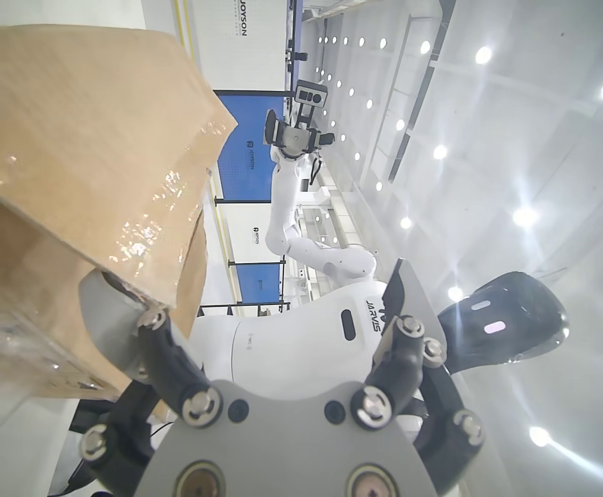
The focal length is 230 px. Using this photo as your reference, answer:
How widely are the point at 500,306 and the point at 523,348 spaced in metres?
0.088

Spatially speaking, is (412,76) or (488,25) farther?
(412,76)

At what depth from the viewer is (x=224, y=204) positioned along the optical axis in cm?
352.6

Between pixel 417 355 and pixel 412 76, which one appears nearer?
pixel 417 355

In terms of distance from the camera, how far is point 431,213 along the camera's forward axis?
4.521 metres

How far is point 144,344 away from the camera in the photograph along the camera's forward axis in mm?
73

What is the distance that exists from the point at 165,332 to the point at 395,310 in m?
0.093

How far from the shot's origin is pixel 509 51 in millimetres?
2737

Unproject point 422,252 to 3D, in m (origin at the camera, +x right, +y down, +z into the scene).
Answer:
(2.906, -0.012, 4.802)

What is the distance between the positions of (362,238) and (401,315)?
6.738 m

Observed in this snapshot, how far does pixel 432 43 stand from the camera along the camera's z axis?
3792 mm

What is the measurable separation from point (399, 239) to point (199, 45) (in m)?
5.136

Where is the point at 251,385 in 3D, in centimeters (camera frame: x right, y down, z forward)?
(-7.8, 28.4, 47.6)

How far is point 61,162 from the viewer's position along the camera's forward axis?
3.55 inches

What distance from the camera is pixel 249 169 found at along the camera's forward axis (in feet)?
10.501

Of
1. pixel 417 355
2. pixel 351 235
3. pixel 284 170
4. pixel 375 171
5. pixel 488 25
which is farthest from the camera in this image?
pixel 351 235

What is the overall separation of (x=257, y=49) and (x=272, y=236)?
2.500 metres

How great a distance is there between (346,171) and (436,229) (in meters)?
3.338

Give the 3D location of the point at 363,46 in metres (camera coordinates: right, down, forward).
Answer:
(1.900, -5.158, 5.357)

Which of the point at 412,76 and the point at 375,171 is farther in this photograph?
the point at 375,171

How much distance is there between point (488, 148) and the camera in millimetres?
3321

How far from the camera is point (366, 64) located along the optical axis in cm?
539.6

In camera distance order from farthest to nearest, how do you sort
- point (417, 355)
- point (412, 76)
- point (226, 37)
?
point (412, 76) → point (226, 37) → point (417, 355)
